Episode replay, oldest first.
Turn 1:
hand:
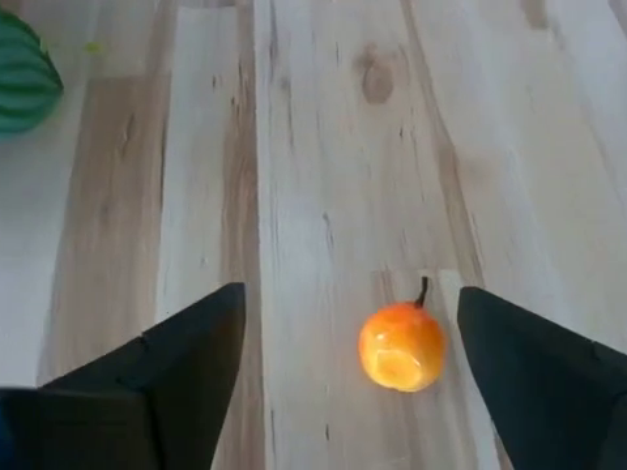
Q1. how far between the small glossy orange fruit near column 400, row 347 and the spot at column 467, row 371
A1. The small glossy orange fruit near column 400, row 347 and the spot at column 467, row 371 are 42 mm apart.

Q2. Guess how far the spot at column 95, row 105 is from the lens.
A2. From the lens, the spot at column 95, row 105 is about 216 mm away.

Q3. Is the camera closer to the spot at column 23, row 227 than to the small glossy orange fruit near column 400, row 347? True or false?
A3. false

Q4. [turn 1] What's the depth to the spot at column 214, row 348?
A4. In camera coordinates, the spot at column 214, row 348 has a depth of 81 mm.

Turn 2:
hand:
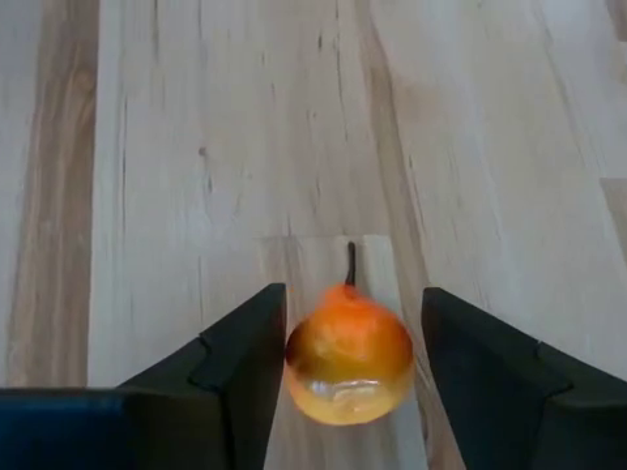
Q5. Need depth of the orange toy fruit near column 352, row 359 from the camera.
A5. Relative to the camera, the orange toy fruit near column 352, row 359 sits at a depth of 93 mm.

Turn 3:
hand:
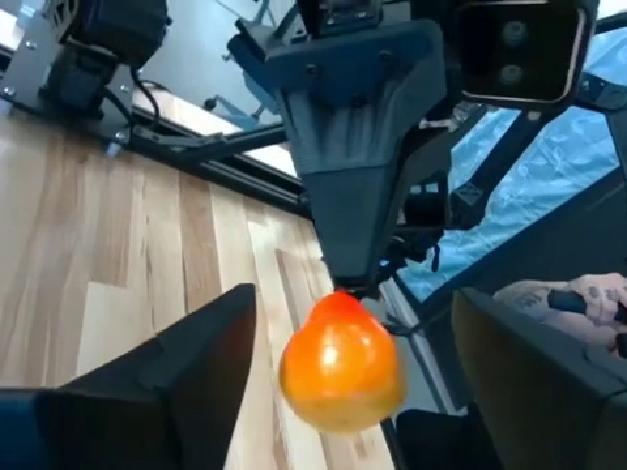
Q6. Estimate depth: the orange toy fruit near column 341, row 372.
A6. Along the camera's viewing axis, the orange toy fruit near column 341, row 372 is 103 mm out.

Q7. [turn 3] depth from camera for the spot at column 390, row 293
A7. The spot at column 390, row 293 lies at roughly 2514 mm from the camera.

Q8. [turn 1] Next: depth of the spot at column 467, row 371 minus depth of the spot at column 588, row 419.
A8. The distance from the camera to the spot at column 467, row 371 exceeds that to the spot at column 588, row 419 by 108 mm.

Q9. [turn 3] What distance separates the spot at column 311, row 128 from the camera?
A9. From where the picture was taken, the spot at column 311, row 128 is about 143 mm away.

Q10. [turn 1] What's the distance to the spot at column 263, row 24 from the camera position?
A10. The depth at the spot at column 263, row 24 is 244 mm.

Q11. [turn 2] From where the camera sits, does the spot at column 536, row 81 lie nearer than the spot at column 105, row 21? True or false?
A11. false

